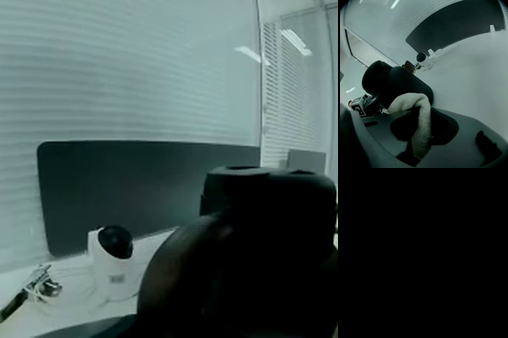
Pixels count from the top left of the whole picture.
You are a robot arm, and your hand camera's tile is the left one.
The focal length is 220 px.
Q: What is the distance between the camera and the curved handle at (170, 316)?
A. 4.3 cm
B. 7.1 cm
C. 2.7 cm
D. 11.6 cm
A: B. 7.1 cm
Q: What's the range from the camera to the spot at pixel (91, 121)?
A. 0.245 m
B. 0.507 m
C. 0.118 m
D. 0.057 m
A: B. 0.507 m
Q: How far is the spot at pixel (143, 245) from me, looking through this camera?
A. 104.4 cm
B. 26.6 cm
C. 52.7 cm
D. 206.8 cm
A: C. 52.7 cm
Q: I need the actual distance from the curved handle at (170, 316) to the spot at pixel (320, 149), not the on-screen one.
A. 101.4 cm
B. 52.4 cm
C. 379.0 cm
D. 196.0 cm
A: D. 196.0 cm
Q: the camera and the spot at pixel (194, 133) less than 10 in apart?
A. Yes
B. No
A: B. No
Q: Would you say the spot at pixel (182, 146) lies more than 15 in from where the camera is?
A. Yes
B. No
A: A. Yes
